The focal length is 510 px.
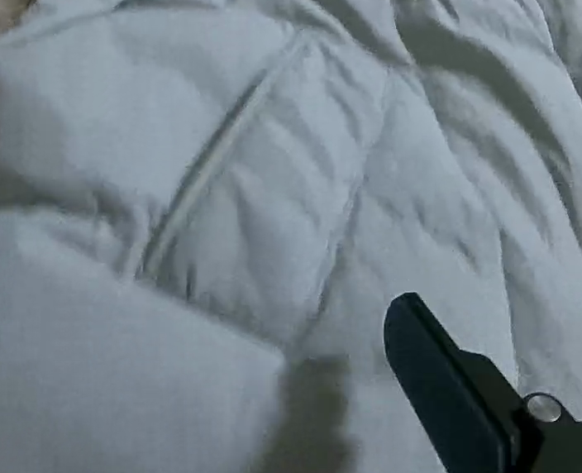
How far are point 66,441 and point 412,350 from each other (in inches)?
3.31

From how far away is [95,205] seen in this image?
13.8 cm

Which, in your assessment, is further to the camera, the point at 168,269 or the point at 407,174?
the point at 407,174

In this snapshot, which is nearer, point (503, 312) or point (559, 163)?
point (503, 312)

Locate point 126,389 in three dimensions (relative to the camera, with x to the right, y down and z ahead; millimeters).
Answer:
(-39, 39, 119)

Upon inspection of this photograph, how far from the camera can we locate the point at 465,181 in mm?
197

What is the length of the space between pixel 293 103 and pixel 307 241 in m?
0.062

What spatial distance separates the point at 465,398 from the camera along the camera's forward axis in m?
0.086

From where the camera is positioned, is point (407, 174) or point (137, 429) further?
point (407, 174)

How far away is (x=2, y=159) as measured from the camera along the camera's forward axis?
135 mm

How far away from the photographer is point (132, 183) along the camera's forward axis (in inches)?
5.74

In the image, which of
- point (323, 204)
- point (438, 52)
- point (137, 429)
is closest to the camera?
point (137, 429)

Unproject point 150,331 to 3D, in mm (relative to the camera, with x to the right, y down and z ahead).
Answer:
(-36, 25, 129)

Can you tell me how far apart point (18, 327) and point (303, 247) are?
3.23 inches

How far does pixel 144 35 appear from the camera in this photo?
181 millimetres

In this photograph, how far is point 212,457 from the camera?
120 mm

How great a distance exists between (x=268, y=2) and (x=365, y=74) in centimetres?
5.8

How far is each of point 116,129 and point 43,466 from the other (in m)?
0.106

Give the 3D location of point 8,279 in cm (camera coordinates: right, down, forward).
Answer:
(-7.4, 1.3, 12.2)

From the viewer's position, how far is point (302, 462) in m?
0.123

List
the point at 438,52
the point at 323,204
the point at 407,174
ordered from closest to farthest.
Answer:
the point at 323,204
the point at 407,174
the point at 438,52

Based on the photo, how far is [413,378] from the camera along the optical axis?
107 millimetres
